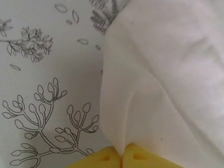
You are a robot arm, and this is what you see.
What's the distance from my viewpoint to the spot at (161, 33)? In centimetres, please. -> Close to 13 cm.
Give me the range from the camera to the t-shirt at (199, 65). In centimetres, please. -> Maybe 13 cm.
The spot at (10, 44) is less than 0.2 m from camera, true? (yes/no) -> Yes.
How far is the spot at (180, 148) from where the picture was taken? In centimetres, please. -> About 14 cm from the camera.
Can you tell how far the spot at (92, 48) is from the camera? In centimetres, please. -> About 13 cm from the camera.
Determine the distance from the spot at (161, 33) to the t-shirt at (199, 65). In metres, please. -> roughly 0.03 m
